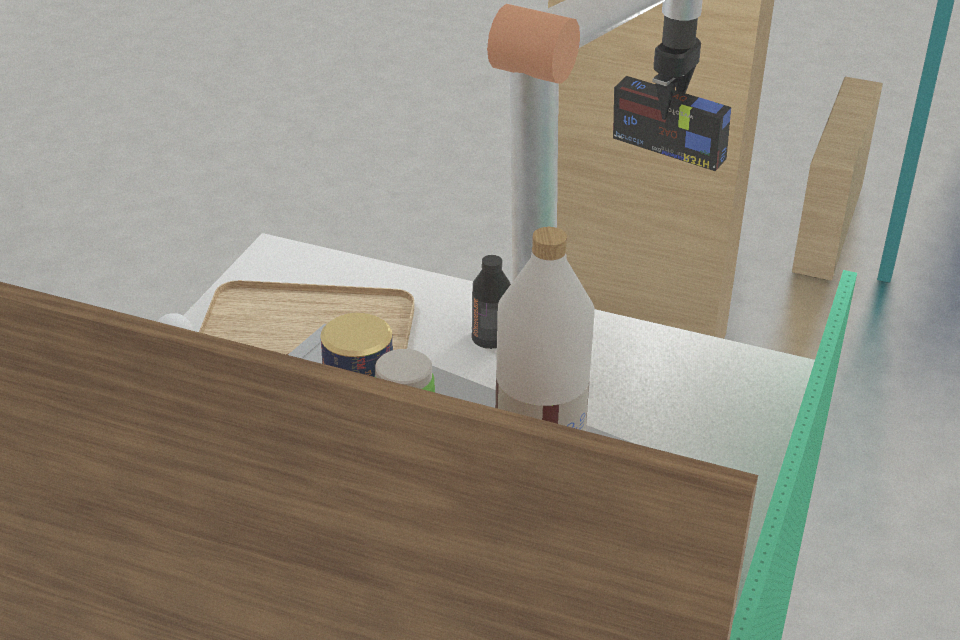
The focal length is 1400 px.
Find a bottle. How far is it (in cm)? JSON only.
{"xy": [487, 301], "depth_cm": 205.1}
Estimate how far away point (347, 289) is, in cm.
220.3
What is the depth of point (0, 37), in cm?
486.0
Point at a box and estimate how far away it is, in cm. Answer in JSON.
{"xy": [681, 128], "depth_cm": 209.3}
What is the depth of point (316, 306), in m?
2.178
